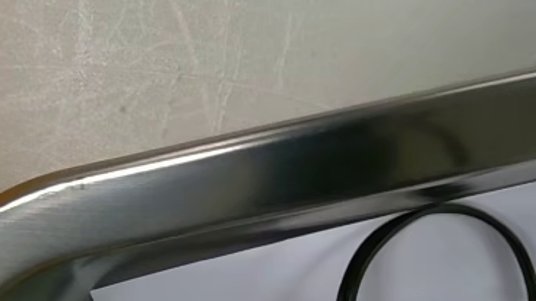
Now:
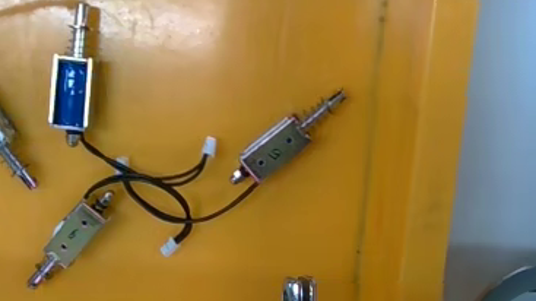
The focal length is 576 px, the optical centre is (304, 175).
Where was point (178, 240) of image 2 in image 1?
out of view
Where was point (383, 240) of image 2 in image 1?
out of view
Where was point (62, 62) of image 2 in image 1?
out of view
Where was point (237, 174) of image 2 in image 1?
out of view
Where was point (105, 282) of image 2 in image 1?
out of view
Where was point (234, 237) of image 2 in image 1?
out of view
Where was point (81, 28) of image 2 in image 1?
out of view
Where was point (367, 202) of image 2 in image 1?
out of view
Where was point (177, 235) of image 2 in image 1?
out of view
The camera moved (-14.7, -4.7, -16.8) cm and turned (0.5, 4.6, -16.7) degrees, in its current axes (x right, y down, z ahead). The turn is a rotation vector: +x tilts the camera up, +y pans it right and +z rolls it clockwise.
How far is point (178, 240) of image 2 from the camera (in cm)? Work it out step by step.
In image 1: out of view, so can't triangulate
Estimated depth: about 26.3 cm
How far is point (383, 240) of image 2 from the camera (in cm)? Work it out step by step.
In image 1: out of view, so can't triangulate
Estimated depth: about 23.5 cm
